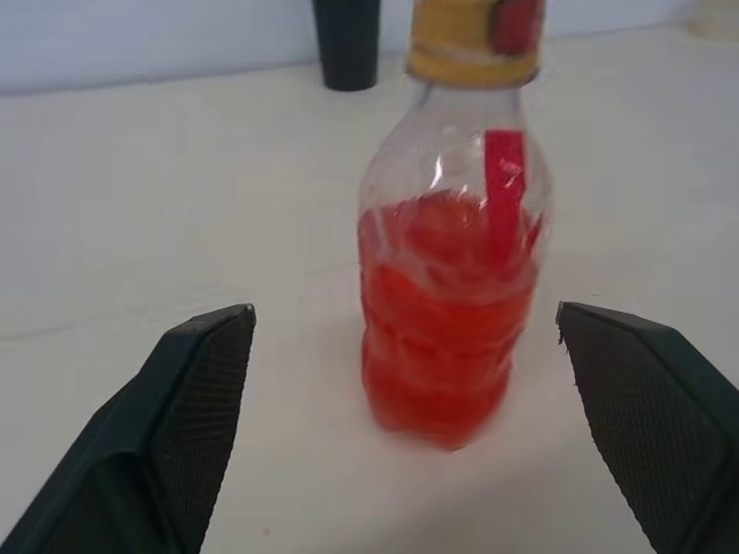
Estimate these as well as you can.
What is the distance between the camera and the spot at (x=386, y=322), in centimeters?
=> 15.0 cm.
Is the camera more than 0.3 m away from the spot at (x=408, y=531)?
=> No.
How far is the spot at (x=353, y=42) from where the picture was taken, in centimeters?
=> 42.2 cm.
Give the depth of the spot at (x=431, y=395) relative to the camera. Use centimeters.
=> 15.9 cm.
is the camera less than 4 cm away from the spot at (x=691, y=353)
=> No.
